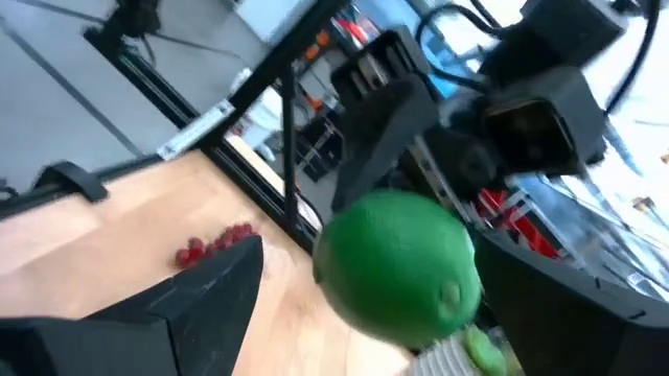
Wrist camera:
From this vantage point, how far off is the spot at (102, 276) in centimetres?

32.8

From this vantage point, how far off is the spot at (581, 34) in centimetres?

19.7

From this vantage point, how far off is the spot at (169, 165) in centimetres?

53.1

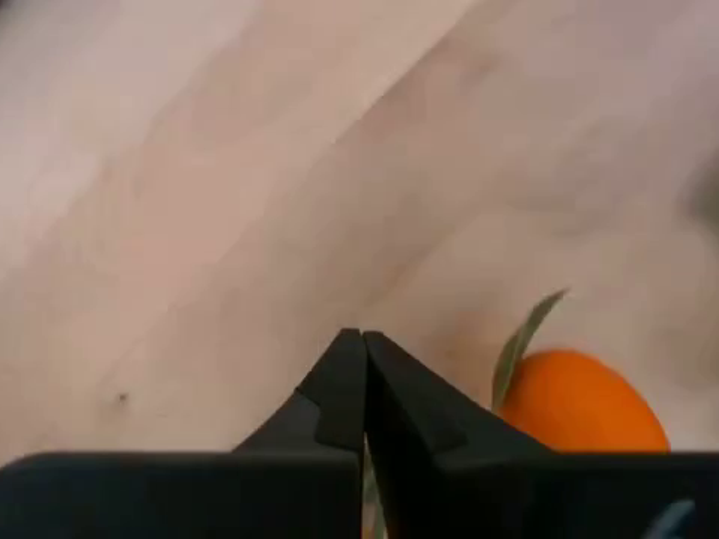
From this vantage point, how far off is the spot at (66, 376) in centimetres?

15.2

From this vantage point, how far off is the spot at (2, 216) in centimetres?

14.7

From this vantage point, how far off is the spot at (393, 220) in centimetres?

15.2

